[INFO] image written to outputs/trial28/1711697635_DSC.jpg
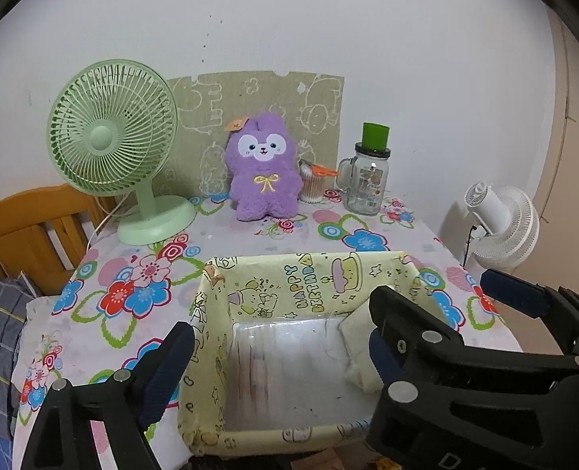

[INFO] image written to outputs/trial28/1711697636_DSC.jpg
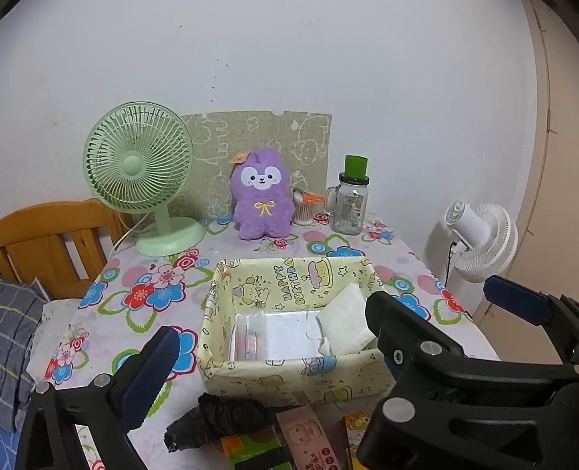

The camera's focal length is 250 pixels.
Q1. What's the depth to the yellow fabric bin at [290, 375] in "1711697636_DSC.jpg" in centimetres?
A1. about 17.7 centimetres

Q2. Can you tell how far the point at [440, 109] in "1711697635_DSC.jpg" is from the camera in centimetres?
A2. about 53.3 centimetres

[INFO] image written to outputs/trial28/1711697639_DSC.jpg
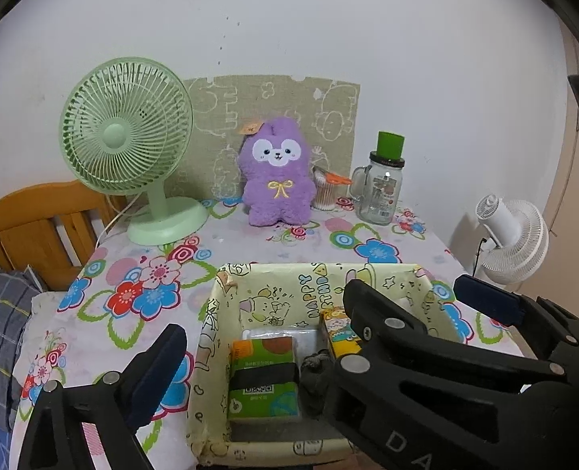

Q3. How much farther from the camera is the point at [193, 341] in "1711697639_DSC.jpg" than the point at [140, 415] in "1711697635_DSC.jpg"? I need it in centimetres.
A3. 19.4 centimetres

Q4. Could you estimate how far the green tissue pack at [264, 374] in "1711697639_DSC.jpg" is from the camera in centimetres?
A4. about 16.7 centimetres

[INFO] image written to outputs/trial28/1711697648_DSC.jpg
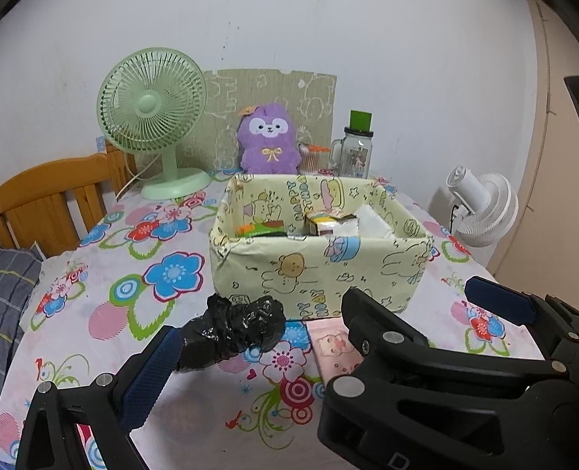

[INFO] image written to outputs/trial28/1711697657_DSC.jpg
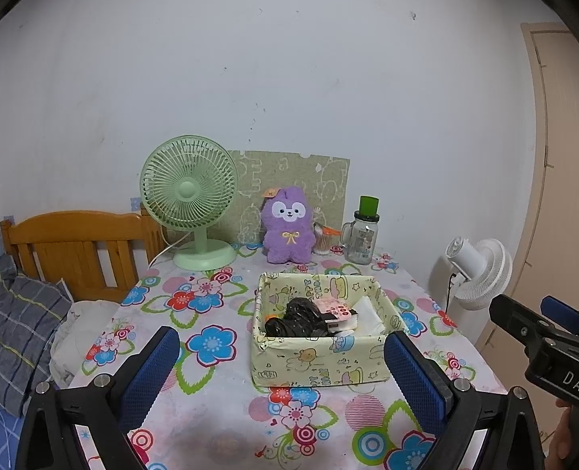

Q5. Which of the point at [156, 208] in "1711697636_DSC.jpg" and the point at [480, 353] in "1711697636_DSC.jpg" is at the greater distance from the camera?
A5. the point at [156, 208] in "1711697636_DSC.jpg"

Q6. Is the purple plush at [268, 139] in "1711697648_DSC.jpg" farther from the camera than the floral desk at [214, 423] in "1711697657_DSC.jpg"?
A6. yes

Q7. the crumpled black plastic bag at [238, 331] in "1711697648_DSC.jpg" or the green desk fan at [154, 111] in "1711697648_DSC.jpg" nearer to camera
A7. the crumpled black plastic bag

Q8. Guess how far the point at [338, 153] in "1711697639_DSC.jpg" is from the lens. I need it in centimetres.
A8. about 55.6 centimetres

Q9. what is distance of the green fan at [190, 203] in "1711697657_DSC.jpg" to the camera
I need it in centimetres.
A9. about 48.7 centimetres

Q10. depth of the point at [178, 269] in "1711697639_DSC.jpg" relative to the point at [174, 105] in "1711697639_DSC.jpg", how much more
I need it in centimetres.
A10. about 7.3 centimetres

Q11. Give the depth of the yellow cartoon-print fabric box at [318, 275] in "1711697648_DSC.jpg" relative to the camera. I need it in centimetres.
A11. about 19.8 centimetres

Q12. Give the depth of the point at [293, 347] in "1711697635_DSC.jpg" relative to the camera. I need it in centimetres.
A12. about 23.6 centimetres

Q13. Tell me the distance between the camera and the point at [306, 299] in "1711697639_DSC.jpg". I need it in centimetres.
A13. about 22.9 centimetres

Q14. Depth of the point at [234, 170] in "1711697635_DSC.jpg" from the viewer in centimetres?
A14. about 45.7 centimetres

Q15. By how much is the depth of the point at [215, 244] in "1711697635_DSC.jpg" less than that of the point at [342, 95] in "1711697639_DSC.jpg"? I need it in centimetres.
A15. 7.9 centimetres

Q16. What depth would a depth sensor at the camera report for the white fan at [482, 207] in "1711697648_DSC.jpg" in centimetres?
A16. about 63.8 centimetres

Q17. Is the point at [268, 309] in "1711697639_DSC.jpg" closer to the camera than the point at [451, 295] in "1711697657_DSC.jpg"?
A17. yes

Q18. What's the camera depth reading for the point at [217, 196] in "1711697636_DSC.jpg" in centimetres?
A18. about 64.5 centimetres

